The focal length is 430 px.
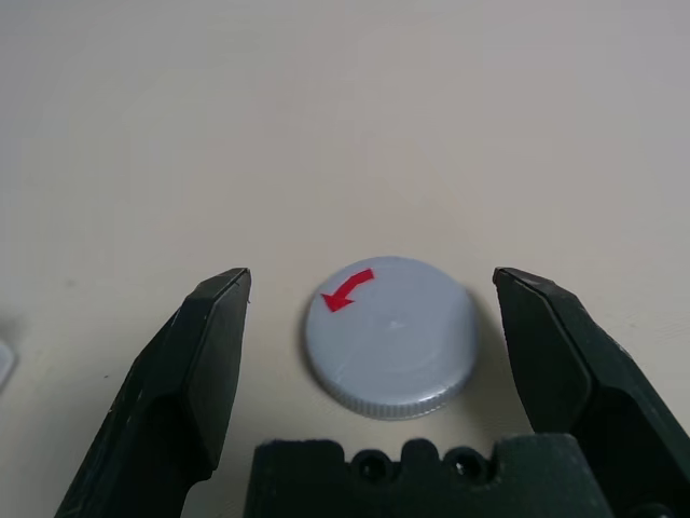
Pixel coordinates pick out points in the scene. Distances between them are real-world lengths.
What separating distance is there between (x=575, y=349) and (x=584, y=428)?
1.5 centimetres

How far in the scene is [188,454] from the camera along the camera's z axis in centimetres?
8.4

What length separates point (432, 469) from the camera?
0.191 ft

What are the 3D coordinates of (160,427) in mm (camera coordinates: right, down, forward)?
(-31, 30, 76)

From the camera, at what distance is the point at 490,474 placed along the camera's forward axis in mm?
59

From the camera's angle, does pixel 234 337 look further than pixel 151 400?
Yes

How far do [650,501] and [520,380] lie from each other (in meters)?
0.040

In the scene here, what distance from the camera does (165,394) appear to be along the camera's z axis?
0.075 m

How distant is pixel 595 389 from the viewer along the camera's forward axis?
76 mm

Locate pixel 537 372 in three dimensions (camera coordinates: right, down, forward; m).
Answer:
(0.047, 0.027, 0.098)

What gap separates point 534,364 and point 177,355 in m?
0.080

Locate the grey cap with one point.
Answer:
[390, 336]

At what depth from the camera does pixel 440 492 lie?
5.5cm

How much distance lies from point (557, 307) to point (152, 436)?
0.087 meters

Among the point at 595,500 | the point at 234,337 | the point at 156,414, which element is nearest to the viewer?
the point at 595,500

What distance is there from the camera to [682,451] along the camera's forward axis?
0.065 m

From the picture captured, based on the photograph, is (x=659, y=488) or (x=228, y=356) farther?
(x=228, y=356)

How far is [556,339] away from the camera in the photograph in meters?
0.090
